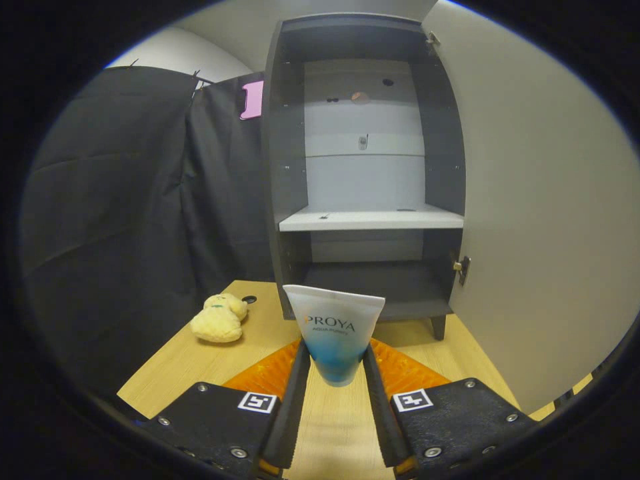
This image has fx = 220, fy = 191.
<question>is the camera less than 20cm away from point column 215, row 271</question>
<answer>No</answer>
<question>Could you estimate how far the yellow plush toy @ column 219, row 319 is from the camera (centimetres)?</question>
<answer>About 17.9cm</answer>
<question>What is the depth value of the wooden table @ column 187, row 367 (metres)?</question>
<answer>About 0.143m</answer>
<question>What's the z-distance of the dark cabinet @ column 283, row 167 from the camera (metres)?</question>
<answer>About 0.164m</answer>
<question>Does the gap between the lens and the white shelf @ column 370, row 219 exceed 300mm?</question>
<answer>No</answer>
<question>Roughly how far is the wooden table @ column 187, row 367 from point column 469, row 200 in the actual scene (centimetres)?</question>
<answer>About 28.8cm</answer>
